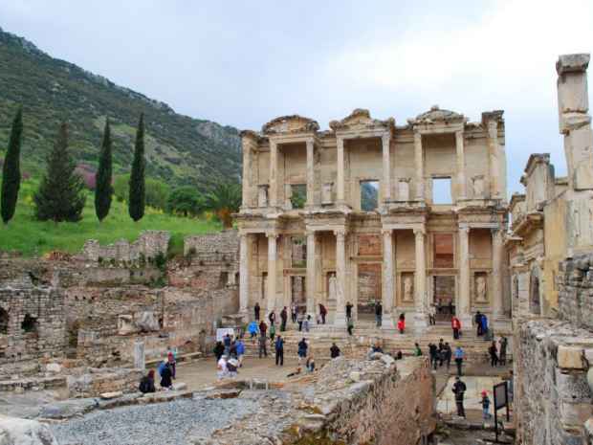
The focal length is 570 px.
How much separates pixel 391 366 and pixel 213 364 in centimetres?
1280

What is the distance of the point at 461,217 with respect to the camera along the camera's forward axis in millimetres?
27402

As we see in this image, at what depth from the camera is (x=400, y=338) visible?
25109 mm

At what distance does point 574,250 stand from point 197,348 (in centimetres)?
1832

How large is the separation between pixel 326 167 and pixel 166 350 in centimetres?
1397

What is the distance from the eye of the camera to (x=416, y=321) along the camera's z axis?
2618 centimetres

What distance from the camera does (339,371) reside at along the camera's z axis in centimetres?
1064

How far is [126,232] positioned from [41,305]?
67.2 ft

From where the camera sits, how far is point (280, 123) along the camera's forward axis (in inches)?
1214

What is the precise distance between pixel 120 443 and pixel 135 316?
13628 millimetres

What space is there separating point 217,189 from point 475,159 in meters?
27.0

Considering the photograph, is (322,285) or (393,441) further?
(322,285)

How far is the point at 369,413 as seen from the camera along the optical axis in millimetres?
8973

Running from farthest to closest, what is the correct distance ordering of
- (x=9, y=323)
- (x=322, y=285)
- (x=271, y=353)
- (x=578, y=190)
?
1. (x=322, y=285)
2. (x=271, y=353)
3. (x=9, y=323)
4. (x=578, y=190)

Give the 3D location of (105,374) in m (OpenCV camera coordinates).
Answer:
(-4.77, 3.80, 14.22)

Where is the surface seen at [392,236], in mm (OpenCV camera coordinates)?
(4821, 719, 28579)

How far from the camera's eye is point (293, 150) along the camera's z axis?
106ft

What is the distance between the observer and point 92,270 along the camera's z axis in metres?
31.1

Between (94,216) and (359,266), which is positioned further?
(94,216)

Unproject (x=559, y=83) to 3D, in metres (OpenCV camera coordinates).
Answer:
(4.81, -2.54, 10.45)

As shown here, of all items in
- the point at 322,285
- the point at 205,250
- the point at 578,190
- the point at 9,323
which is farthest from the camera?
the point at 205,250

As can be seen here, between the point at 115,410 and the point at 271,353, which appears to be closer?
the point at 115,410

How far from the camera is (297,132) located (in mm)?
30344
